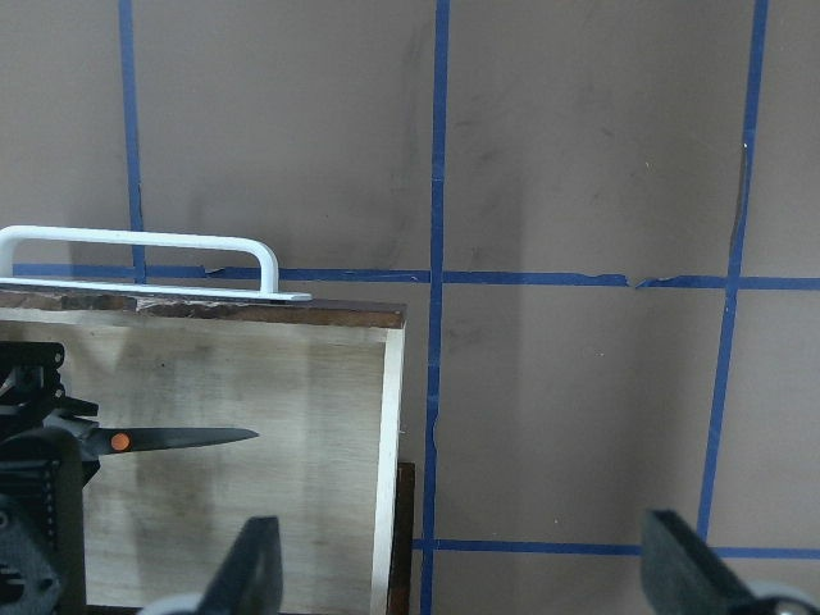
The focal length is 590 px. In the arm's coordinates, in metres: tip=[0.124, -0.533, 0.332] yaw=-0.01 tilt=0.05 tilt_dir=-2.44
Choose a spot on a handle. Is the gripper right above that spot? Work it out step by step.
Handle: pixel (13, 236)
Going straight down, the gripper lands at: (443, 326)
Gap right in the picture: about -0.250 m
Gap up in the picture: about 0.080 m
Picture right, in the arm's axes = (cos(yaw), sin(yaw)) = (cos(-0.01), sin(-0.01)) = (1.000, -0.010)
Picture up, in the arm's axes = (-sin(yaw), cos(yaw)) = (0.010, 1.000)
Move = gap right * picture right + gap up * picture up = -0.250 * (1.000, -0.010) + 0.080 * (0.010, 1.000) = (-0.249, 0.083) m
Goal = tip + move = (0.124, -0.533) + (-0.249, 0.083) = (-0.125, -0.450) m
Length of the move = sqrt((-0.249)^2 + 0.083^2) = 0.262 m
Lined up (within 0.02 m)? 0.262 >= 0.02, so no
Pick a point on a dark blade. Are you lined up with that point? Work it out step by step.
Dark blade: pixel (141, 438)
Going straight down, the gripper lands at: (443, 326)
Gap right in the picture: about -0.180 m
Gap up in the picture: about -0.040 m
Picture right, in the arm's axes = (cos(yaw), sin(yaw)) = (cos(-0.01), sin(-0.01)) = (1.000, -0.010)
Picture up, in the arm's axes = (-sin(yaw), cos(yaw)) = (0.010, 1.000)
Move = gap right * picture right + gap up * picture up = -0.180 * (1.000, -0.010) + (-0.040) * (0.010, 1.000) = (-0.180, -0.038) m
Goal = tip + move = (0.124, -0.533) + (-0.180, -0.038) = (-0.056, -0.571) m
Length of the move = sqrt((-0.180)^2 + (-0.038)^2) = 0.184 m
Lined up (within 0.02 m)? 0.184 >= 0.02, so no
